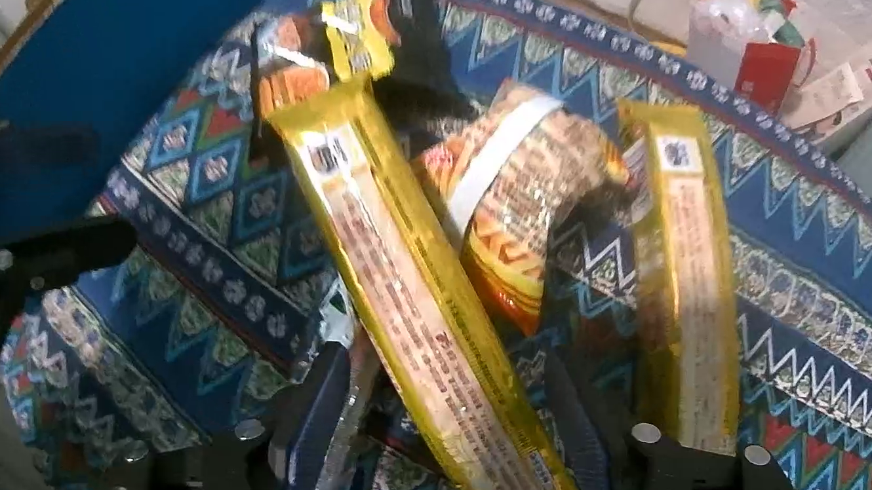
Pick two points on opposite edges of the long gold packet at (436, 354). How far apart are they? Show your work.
True span ≈ 3.2 cm
Edge pixels: (391, 378), (492, 326)
Span in pixels = √((492 - 391)² + (378 - 326)²) = 114 px
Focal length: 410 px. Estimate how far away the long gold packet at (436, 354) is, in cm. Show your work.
Distance from the camera = focal length × true span / span in pixels = 410 × 3.2 / 114 = 11.5 cm
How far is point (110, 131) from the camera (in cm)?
18.2
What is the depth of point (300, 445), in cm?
7.3
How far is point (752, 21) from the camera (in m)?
0.346
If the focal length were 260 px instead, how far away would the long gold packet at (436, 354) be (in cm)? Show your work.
Distance from the camera = focal length × true span / span in pixels = 260 × 3.2 / 114 = 7.3 cm
